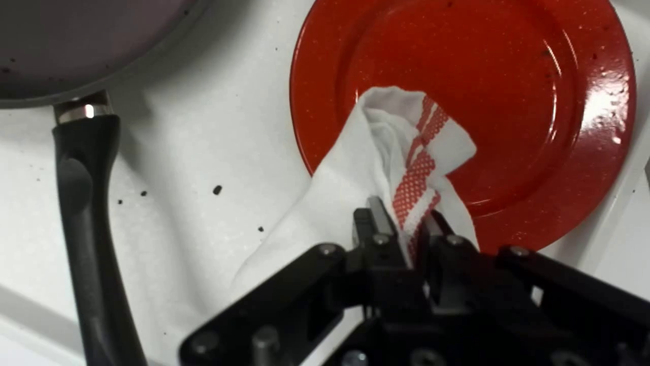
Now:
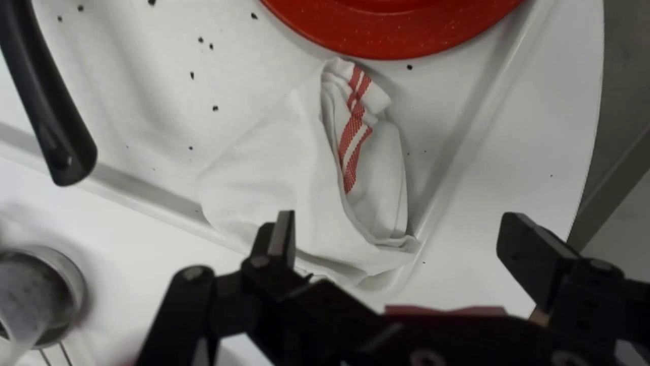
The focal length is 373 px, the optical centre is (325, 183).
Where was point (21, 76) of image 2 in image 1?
[83, 291]
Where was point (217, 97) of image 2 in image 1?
hidden
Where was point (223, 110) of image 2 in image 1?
hidden
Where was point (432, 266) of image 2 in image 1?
out of view
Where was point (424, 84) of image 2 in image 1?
hidden
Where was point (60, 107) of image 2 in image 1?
[118, 324]
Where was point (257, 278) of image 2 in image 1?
on the gripper
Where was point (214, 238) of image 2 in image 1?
out of view
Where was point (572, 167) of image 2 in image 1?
out of view
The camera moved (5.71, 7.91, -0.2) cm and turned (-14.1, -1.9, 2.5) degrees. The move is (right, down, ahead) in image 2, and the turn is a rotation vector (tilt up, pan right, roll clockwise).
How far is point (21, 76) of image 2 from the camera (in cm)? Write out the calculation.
Same point in image 1: (83, 291)
Lens distortion: small
Corrected for the turn = (83, 291) rotated by (14.1, 1.9, -2.5) degrees = (112, 205)
Disparity in y = 205 - 76 = 129 px
Pixels from centre = 205 - 183 = 22 px
Depth = (focal length * move down - pixels from centre * move ahead) / disparity = (373 * 7.91 - 22 * (-0.2)) / 129 = (2950.43 - (-4.4)) / 129 = 2954.83 / 129 = 22.9 cm
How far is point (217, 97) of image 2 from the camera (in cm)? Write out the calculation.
Same point in image 1: hidden, so can't triangulate
Depth ≈ 30.7 cm
